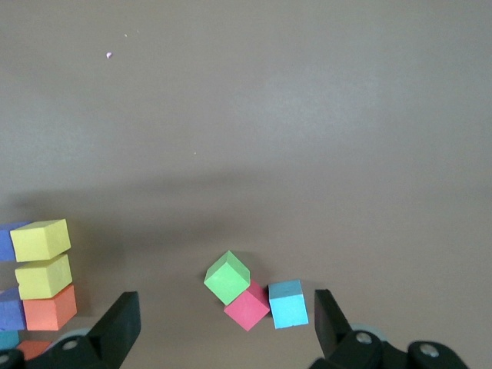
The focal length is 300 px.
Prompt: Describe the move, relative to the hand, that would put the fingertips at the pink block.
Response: 1.8 cm right, 19.9 cm down and 34.7 cm forward.

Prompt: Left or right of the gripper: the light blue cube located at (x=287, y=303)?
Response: Right.

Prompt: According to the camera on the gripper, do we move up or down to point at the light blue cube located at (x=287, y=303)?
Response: Down.

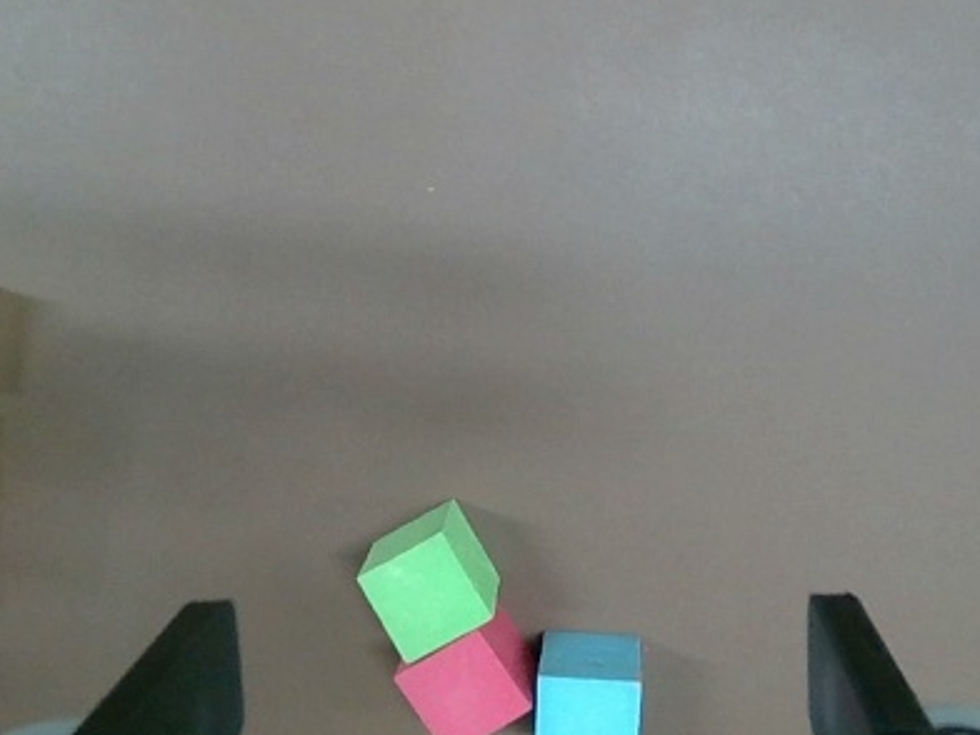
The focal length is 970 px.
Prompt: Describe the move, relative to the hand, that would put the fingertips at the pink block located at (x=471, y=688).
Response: 5.6 cm left, 23.9 cm down and 37.7 cm forward.

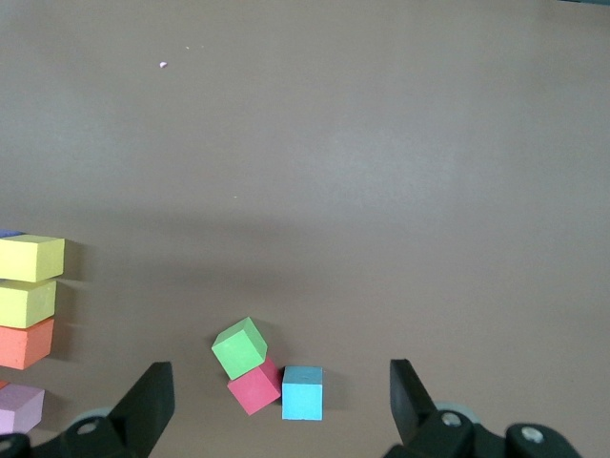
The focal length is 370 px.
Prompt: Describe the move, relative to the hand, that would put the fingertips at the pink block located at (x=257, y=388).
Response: 6.1 cm left, 22.6 cm down and 37.4 cm forward.

